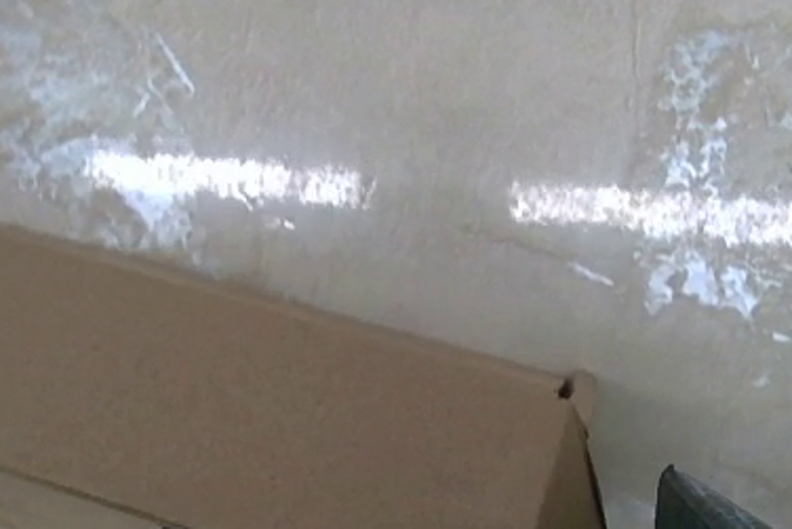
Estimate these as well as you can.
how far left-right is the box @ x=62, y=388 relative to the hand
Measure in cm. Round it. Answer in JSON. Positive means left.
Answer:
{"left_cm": 6}
